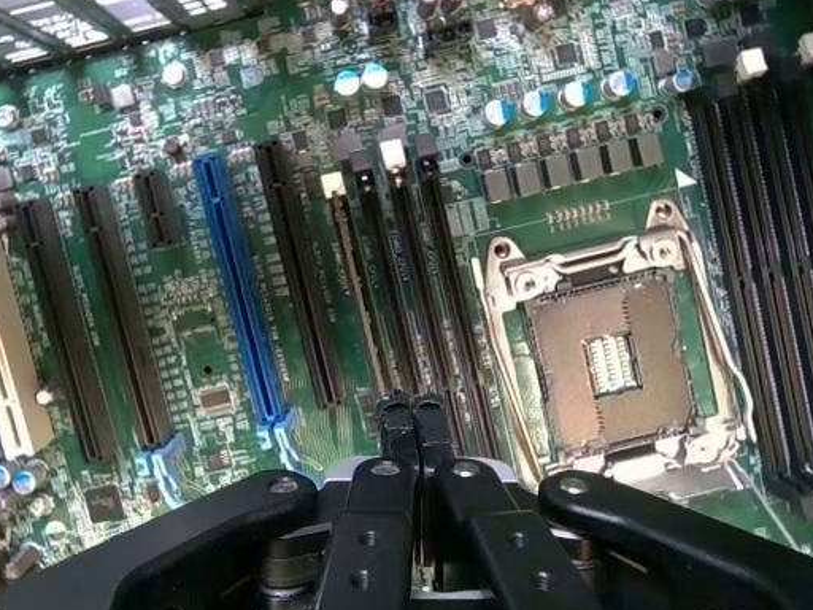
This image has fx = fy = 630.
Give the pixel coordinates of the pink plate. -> I can't answer that: there isn't a pink plate in the photo.
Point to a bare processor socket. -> (x=607, y=366)
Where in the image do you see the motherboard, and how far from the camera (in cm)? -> (x=221, y=332), 21.4 cm
